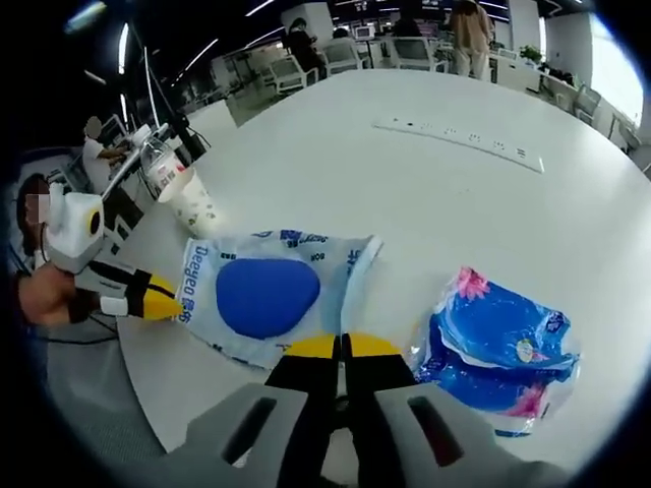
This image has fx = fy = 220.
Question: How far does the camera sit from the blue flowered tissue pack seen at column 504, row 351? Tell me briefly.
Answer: About 3.7in from the camera.

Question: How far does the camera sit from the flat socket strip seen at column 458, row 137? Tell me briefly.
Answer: About 10.6in from the camera.

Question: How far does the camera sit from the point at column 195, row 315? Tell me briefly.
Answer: About 7.0in from the camera.

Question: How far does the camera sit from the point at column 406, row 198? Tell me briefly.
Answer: About 8.5in from the camera.

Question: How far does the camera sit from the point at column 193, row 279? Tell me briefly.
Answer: About 7.7in from the camera.

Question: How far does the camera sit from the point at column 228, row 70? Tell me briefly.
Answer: About 136.0in from the camera.

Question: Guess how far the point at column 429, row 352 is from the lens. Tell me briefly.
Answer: It's 4.3in away.

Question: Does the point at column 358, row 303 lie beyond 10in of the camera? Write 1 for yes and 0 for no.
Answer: 0

